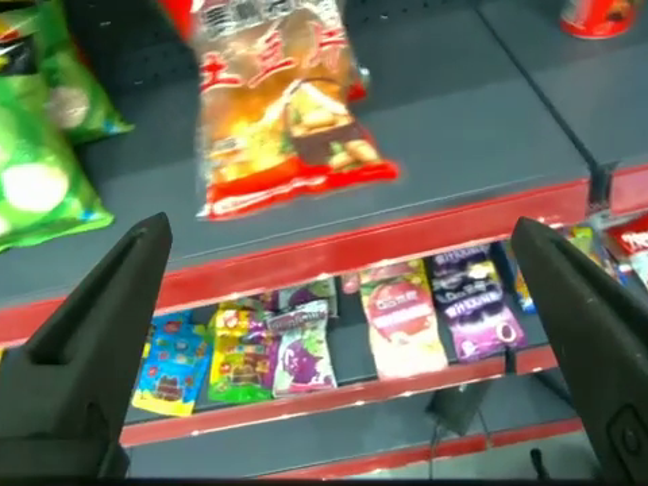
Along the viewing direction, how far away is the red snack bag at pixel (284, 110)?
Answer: The distance from the camera to the red snack bag at pixel (284, 110) is 15.1 inches.
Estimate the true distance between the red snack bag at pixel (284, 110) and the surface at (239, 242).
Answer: The direct distance between the red snack bag at pixel (284, 110) and the surface at (239, 242) works out to 4.8 inches.
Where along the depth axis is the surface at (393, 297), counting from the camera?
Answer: The surface at (393, 297) is at a depth of 29.5 inches.
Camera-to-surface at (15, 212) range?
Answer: The z-distance from the camera to the surface at (15, 212) is 16.7 inches.
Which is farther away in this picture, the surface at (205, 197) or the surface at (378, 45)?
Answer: Depth comparison of the surface at (205, 197) and the surface at (378, 45): the farther is the surface at (378, 45).
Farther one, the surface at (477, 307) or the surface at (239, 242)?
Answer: Comparing the surface at (477, 307) with the surface at (239, 242), the object at greater depth is the surface at (477, 307).
